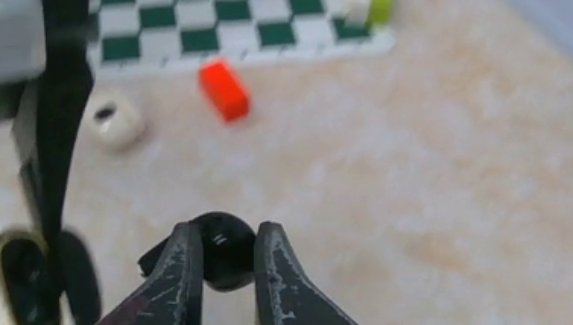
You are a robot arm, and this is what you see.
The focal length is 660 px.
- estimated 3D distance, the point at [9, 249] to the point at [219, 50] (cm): 37.2
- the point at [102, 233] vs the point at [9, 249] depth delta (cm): 22.6
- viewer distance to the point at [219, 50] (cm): 61.8
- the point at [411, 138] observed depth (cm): 57.8
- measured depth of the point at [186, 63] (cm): 60.6
